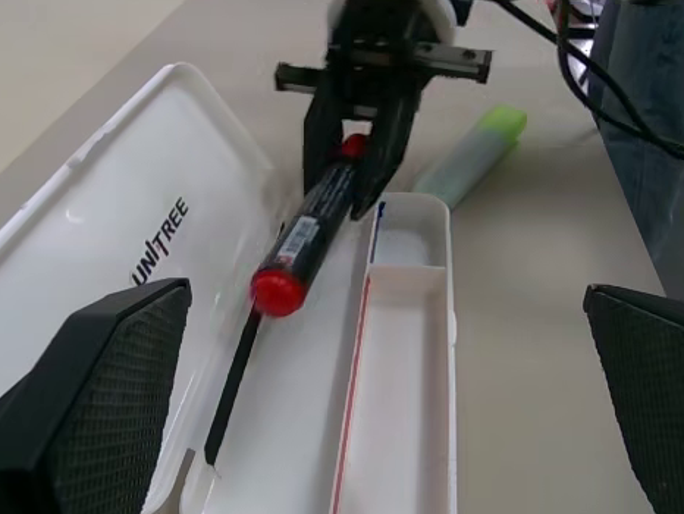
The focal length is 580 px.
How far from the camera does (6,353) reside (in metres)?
0.165

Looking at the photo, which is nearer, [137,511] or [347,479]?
[137,511]

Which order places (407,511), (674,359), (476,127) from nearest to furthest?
(674,359) < (407,511) < (476,127)

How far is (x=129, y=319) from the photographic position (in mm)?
78

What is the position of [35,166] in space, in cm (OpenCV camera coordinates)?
(-20.4, -6.0, 39.1)

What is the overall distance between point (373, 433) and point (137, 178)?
0.135 meters

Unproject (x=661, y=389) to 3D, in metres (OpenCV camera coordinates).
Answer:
(0.043, 0.018, 0.078)

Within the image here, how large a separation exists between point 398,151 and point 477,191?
0.091m

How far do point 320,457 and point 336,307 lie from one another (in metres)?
0.076

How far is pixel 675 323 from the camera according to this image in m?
0.076

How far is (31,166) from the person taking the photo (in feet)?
1.282

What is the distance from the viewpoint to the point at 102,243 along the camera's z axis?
0.208m

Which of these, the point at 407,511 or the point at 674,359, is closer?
the point at 674,359

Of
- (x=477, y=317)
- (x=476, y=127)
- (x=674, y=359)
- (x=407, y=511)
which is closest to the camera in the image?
(x=674, y=359)

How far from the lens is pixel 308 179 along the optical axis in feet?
0.879

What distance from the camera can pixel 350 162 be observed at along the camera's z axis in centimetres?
26.6

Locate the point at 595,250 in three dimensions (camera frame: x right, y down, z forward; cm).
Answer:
(12.8, -0.3, 29.3)

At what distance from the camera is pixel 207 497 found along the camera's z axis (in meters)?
0.201

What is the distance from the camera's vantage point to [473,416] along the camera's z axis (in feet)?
0.717

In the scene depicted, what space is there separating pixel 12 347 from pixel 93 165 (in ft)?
0.246

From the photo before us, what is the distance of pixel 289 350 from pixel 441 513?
9.2 cm

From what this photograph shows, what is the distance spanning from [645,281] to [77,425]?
0.275 meters

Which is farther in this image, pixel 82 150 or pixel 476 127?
pixel 476 127
